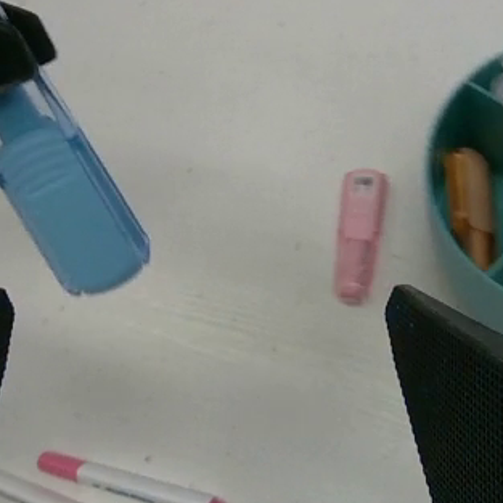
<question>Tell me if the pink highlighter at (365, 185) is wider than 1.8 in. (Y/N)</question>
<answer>N</answer>
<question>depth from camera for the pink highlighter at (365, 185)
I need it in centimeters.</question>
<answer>Approx. 39.9 cm</answer>
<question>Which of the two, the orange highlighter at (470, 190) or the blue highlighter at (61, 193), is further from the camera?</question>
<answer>The orange highlighter</answer>
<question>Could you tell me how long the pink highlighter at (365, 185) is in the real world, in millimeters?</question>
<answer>Approx. 87 mm</answer>
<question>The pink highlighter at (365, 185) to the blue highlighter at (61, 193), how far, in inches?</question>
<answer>Approx. 10.9 in</answer>
